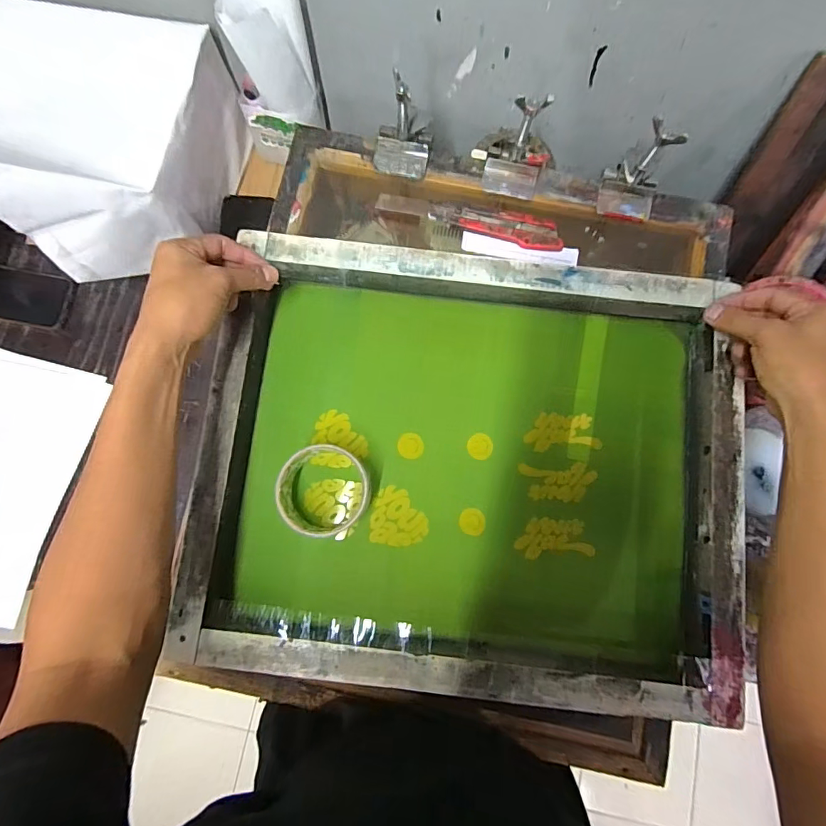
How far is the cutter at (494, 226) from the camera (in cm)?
50.5
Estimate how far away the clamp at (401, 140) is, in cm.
49.0
